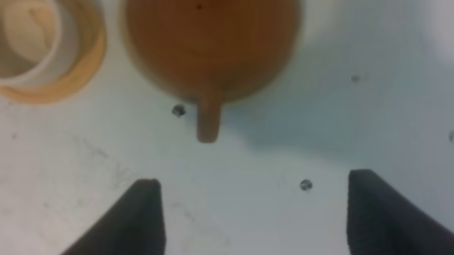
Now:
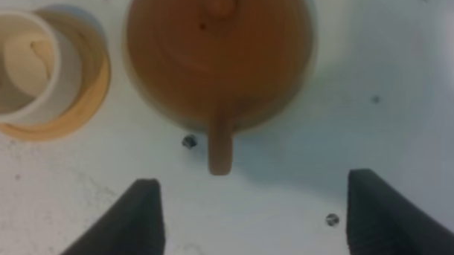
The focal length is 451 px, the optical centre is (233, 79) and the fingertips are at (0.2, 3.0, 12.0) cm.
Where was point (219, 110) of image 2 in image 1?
[211, 85]
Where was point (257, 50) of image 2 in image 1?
[251, 31]
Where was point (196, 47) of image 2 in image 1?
[194, 26]
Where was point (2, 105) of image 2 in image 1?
[2, 68]
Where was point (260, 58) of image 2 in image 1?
[253, 38]
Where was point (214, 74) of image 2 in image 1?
[209, 52]
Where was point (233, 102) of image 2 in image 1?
[225, 78]
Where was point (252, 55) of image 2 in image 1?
[246, 35]
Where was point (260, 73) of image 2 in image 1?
[253, 52]
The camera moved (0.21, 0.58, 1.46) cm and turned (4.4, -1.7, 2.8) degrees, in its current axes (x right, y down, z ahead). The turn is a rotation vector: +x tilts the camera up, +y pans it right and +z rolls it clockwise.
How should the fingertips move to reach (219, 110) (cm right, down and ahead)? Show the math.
In image 1: (211, 85)
Lens distortion: small, but there's too little parallax to triangulate reliably
Depth ≈ 20.5 cm
Right of the camera = (x − centre x) × depth ÷ focal length = (219 − 233) × 20.5 ÷ 451 = -0.6 cm
Down from the camera = (y − centre y) × depth ÷ focal length = (110 − 79) × 20.5 ÷ 451 = 1.4 cm
From the fingertips = (right, down, depth) − fingertips = (-0.6, 1.4, 20.5) − (0.2, 3.0, 12.0) = (-0.8, -1.6, 8.5) cm
Between the fingers? no
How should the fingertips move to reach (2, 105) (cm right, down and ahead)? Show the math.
In image 1: (2, 68)
Lens distortion: small
Without the rotation = (2, 68) rotated by (-4.4, 1.7, -2.8) degrees = (19, 113)
Disparity in x = 19 − 2 = 17 px
Pixels from centre = 19 − 233 = -214 px
Depth = (focal length × move right − pixels from centre × move ahead) ÷ disparity = (451 × 0.21 − (-214) × 1.46) ÷ 17 = (94.71 − (-312.44)) ÷ 17 = 407.15 ÷ 17 = 23.9 cm
Right of the camera ≈ -12.1 cm
Down from the camera ≈ 1.3 cm
From the fingertips = (right, down, depth) − fingertips = (-12.1, 1.3, 23.9) − (0.2, 3.0, 12.0) = (-12.3, -1.7, 11.9) cm
Between the fingers? no
